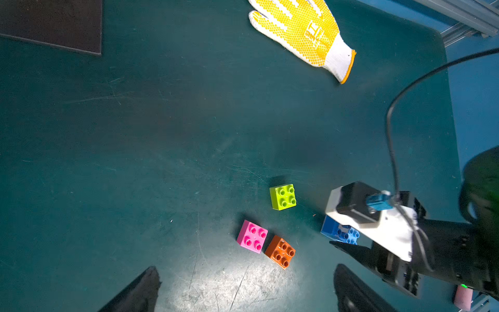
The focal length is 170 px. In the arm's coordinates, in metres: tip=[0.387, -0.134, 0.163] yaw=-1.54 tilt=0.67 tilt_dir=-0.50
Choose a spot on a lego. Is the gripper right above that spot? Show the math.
Lego: at (252, 236)
Going straight down, the gripper lands at: (206, 212)
Error right in the picture: about 0.058 m
Error up in the picture: about -0.031 m
Picture right, in the arm's axes = (cos(yaw), sin(yaw)) = (cos(-1.54), sin(-1.54)) = (0.031, -1.000)
Picture up, in the arm's axes = (-sin(yaw), cos(yaw)) = (1.000, 0.031)
Move = error right * picture right + error up * picture up = 0.058 * (0.031, -1.000) + (-0.031) * (1.000, 0.031) = (-0.029, -0.059) m
New position = tip + move = (0.387, -0.134) + (-0.029, -0.059) = (0.358, -0.193) m
Distance to move = sqrt((-0.029)^2 + (-0.059)^2) = 0.066 m
Lined up (within 0.02 m)? 0.066 >= 0.02, so no
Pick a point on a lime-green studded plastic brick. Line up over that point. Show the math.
Lime-green studded plastic brick: at (283, 198)
Going straight down, the gripper lands at: (206, 212)
Error right in the picture: about 0.108 m
Error up in the picture: about 0.015 m
Picture right, in the arm's axes = (cos(yaw), sin(yaw)) = (cos(-1.54), sin(-1.54)) = (0.031, -1.000)
Picture up, in the arm's axes = (-sin(yaw), cos(yaw)) = (1.000, 0.031)
Move = error right * picture right + error up * picture up = 0.108 * (0.031, -1.000) + 0.015 * (1.000, 0.031) = (0.018, -0.108) m
New position = tip + move = (0.387, -0.134) + (0.018, -0.108) = (0.405, -0.242) m
Distance to move = sqrt(0.018^2 + (-0.108)^2) = 0.109 m
Lined up to begin with (within 0.02 m)? 0.109 >= 0.02, so no
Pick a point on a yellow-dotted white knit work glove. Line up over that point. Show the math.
Yellow-dotted white knit work glove: at (299, 23)
Going straight down, the gripper lands at: (206, 212)
Error right in the picture: about 0.144 m
Error up in the picture: about 0.284 m
Picture right, in the arm's axes = (cos(yaw), sin(yaw)) = (cos(-1.54), sin(-1.54)) = (0.031, -1.000)
Picture up, in the arm's axes = (-sin(yaw), cos(yaw)) = (1.000, 0.031)
Move = error right * picture right + error up * picture up = 0.144 * (0.031, -1.000) + 0.284 * (1.000, 0.031) = (0.288, -0.135) m
New position = tip + move = (0.387, -0.134) + (0.288, -0.135) = (0.675, -0.269) m
Distance to move = sqrt(0.288^2 + (-0.135)^2) = 0.318 m
Lined up to begin with (within 0.02 m)? 0.318 >= 0.02, so no
